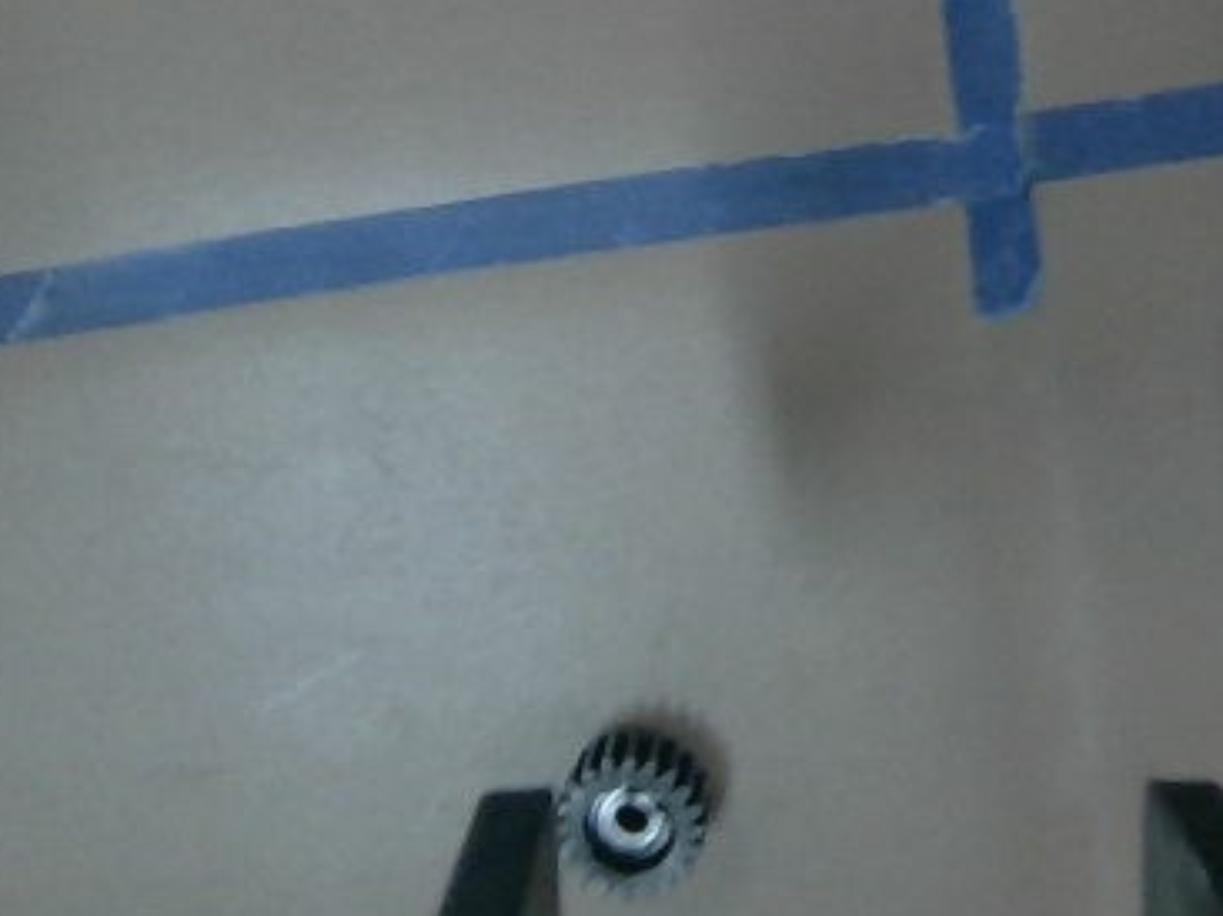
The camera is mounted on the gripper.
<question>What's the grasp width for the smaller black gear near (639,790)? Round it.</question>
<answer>2 centimetres</answer>
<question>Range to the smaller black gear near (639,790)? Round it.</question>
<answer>23 centimetres</answer>
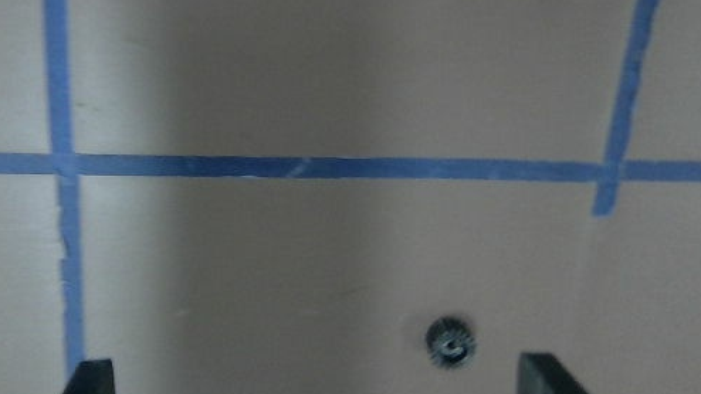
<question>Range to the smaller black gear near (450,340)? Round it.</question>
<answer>32 centimetres</answer>
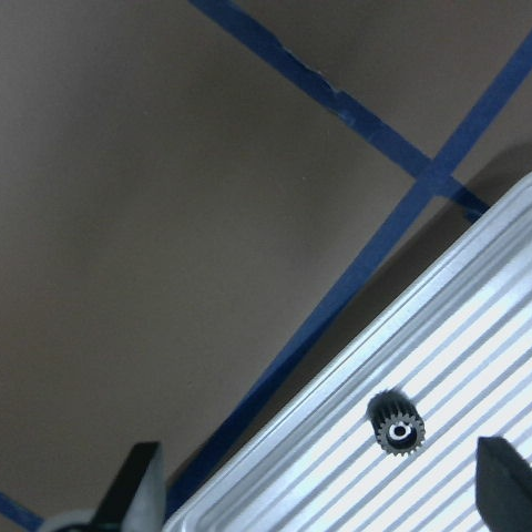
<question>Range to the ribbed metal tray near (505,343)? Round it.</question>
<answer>23 centimetres</answer>
